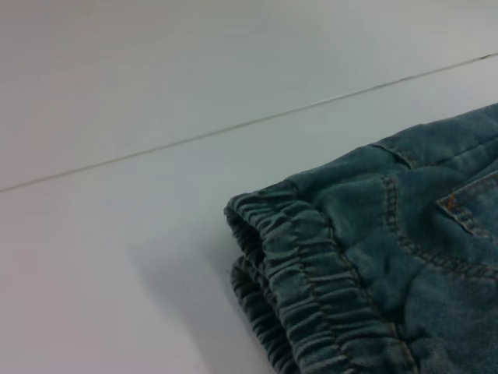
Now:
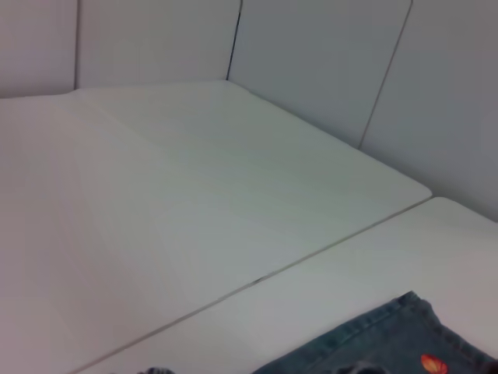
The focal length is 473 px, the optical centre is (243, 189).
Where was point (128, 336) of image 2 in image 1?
[355, 86]
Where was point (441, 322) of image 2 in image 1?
out of view
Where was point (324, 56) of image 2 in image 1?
out of view
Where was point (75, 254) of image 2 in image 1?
[292, 37]
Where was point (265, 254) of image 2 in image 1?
[492, 38]
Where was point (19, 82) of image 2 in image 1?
out of view
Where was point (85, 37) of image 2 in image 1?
out of view
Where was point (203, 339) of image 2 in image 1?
[433, 91]
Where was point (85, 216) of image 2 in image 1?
[295, 15]
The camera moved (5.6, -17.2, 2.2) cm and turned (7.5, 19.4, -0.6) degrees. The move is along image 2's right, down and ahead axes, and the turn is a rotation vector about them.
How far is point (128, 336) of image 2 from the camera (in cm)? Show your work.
Match in image 1: (355, 86)
Lens distortion: small
Corrected for the turn = (355, 86) rotated by (-7.5, -19.4, 0.6) degrees = (193, 152)
Shift in y = 152 - 336 = -184 px
Pixels from centre = 152 - 189 = -37 px
Depth = (focal length · move down - pixels from centre · move ahead) / shift = (473 · (-17.2) - (-37) · 2.2) / (-184) = (-8135.6 - (-81.4)) / (-184) = -8054.2 / (-184) = 43.8 cm
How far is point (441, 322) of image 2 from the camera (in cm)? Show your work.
Match in image 1: out of view, so can't triangulate
Estimated depth ≈ 54.6 cm
